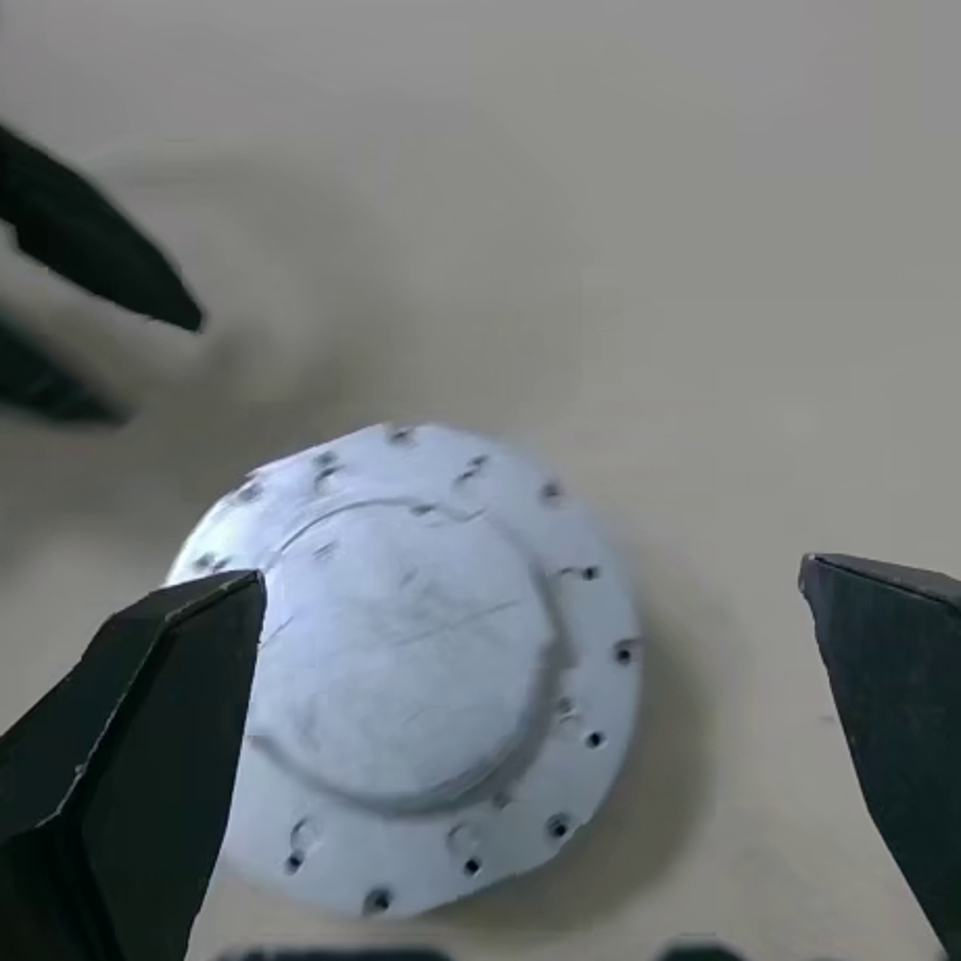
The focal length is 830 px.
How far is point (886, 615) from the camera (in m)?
0.08
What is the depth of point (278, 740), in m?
0.15
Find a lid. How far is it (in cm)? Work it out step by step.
Pixel: (408, 669)
Opposite edges: (367, 426), (464, 895)
Apparent span = √((464 − 367)² + (895 − 426)²) = 479 px
Physical span ≈ 9.2 cm
Distance = focal length × physical span ÷ apparent span = 830 × 9.2 ÷ 479 = 15.9 cm
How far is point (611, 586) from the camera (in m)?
0.16
